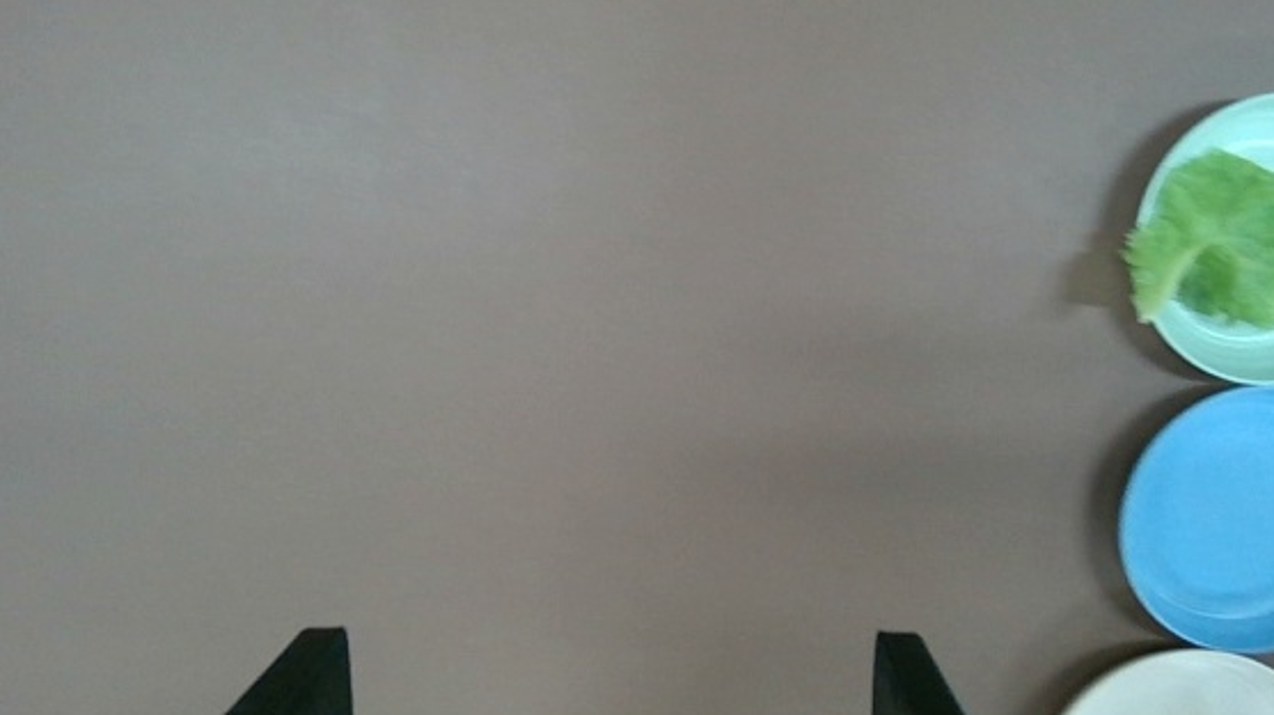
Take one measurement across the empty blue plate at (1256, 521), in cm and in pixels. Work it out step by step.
Actual size ≈ 19.8 cm
Edges: (1255, 388), (1255, 654)
Apparent size = 654 - 388 = 266 px
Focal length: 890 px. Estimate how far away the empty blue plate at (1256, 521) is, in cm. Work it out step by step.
Distance from the camera = focal length · actual size / apparent size = 890 · 19.8 / 266 = 66.2 cm
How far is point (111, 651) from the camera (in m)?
0.638
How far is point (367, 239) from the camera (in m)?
0.606
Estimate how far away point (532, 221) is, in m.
0.609
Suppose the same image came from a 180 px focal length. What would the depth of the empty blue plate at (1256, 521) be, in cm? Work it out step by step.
Distance from the camera = focal length · actual size / apparent size = 180 · 19.8 / 266 = 13.4 cm
